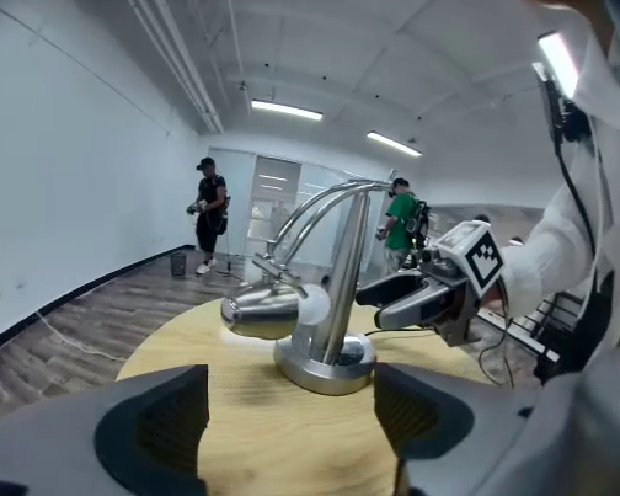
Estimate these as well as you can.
Tell me if the spot at 431,171 is beyond 3.3 m from the camera.
yes

Depth of the spot at 241,115 from the viewer in m? No need to be exact. Digits only.
3.8

whats closer to the camera the spot at 161,239 or the spot at 375,212
spot at 161,239

Give me the range from the camera to the spot at 292,374. Measure in m. No need to be exact. Digits only.
0.2

Which is nearer in depth, the spot at 223,440 or the spot at 160,249?
spot at 223,440

Tell me the distance between the spot at 223,440 and the spot at 292,374. Measure in m. No need to be exact. Digits only.
0.1

